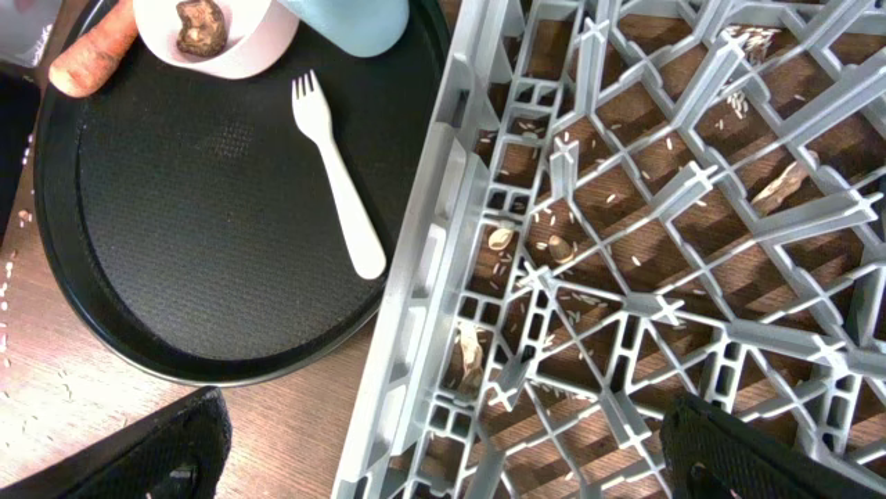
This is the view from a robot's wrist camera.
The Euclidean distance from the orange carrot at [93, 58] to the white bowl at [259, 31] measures 17.1 centimetres.
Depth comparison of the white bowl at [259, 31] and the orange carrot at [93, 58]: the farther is the orange carrot.
